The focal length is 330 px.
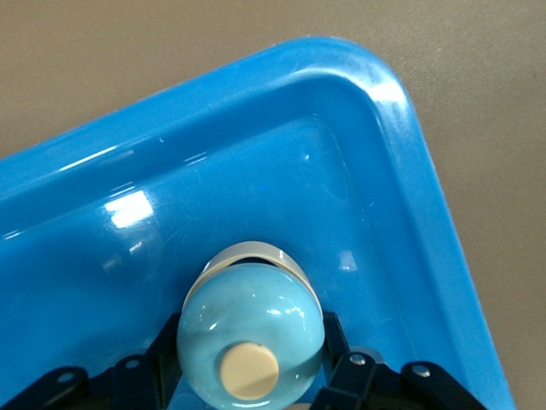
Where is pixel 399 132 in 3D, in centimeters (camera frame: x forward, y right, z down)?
(11.9, 4.5, -2.7)

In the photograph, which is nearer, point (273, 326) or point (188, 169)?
point (273, 326)

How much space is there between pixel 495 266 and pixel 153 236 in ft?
0.534

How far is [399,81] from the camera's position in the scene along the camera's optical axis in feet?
0.386

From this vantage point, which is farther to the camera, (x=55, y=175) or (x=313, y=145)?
(x=313, y=145)

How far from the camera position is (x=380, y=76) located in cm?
11.6

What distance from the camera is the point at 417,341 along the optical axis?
0.154 m

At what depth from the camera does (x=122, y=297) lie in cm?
15.7

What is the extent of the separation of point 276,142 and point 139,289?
0.312 ft

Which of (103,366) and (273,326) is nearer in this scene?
(273,326)

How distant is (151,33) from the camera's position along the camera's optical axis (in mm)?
147

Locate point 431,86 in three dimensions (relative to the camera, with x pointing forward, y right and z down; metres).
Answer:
(0.147, 0.070, -0.054)

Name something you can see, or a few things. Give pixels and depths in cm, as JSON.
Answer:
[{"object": "tray floor", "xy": [342, 60], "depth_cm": 11.5}, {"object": "light-blue bell", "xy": [255, 308], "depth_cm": 11.1}]

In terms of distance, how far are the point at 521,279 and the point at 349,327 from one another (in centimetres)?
8.6

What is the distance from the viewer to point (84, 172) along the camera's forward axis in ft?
0.399

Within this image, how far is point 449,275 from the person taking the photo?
0.408 feet

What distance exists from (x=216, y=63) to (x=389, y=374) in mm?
142

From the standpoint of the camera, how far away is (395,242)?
0.139 metres
